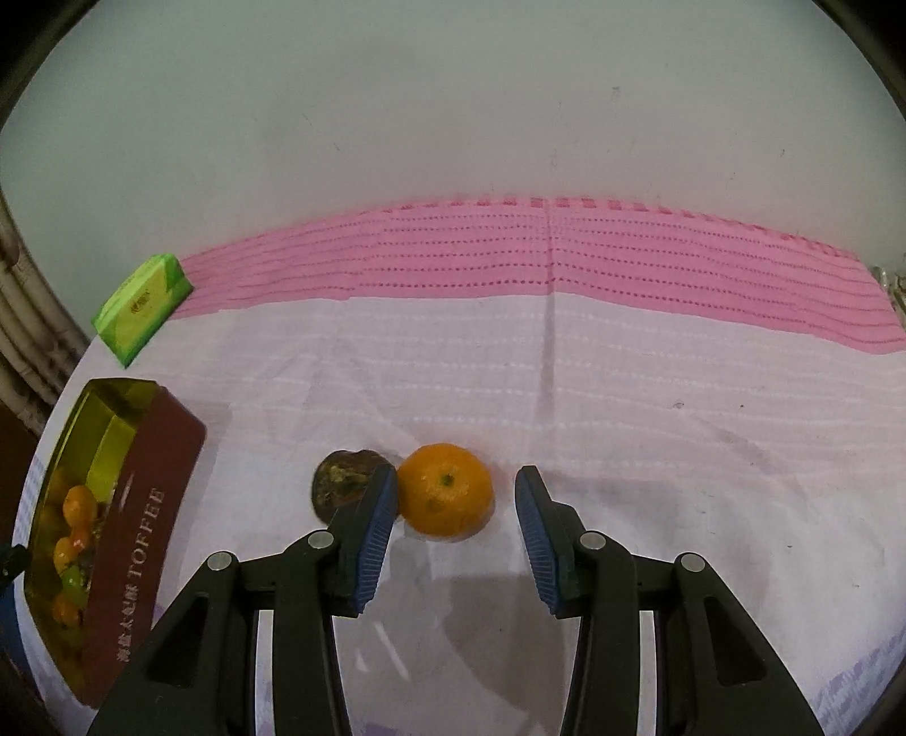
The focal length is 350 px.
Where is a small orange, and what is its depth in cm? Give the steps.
Pixel: (445, 484)
Opposite edges: (443, 443), (447, 536)
Size in pixels = √((447 - 443)² + (536 - 443)²) = 93 px
Actual size ≈ 3.8 cm
Distance from the camera = focal length × actual size / size in pixels = 350 × 3.8 / 93 = 14.3 cm
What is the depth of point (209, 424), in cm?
20.2
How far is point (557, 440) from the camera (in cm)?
16.4
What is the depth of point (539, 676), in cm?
10.1
